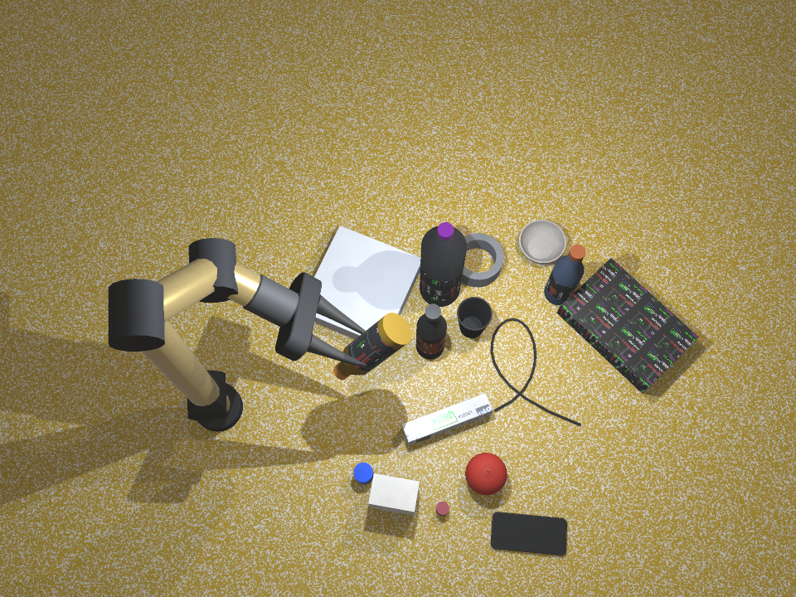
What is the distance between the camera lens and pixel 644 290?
1.79 meters

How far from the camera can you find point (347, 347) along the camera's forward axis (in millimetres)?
1487

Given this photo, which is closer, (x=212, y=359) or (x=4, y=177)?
(x=212, y=359)

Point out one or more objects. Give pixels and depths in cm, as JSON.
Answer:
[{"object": "phone", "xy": [529, 533], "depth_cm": 167.0}]

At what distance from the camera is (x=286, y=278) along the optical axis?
1862 mm

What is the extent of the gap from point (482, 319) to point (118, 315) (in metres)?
0.86

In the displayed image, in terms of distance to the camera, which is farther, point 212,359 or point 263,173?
point 263,173

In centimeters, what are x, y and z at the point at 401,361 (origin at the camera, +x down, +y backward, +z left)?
(13.2, -179.7, -0.8)

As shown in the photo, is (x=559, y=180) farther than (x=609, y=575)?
Yes

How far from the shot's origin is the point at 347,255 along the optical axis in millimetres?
1830

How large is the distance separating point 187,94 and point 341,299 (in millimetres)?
655

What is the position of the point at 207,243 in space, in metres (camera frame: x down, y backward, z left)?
(-0.087, -1.338, 0.299)

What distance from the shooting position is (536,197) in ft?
6.29

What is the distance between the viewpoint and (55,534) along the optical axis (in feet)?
5.54

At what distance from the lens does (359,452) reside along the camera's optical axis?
173.5cm

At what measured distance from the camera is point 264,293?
136.8 cm

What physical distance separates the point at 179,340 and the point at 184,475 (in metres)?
0.51

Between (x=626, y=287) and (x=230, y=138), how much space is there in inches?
37.52
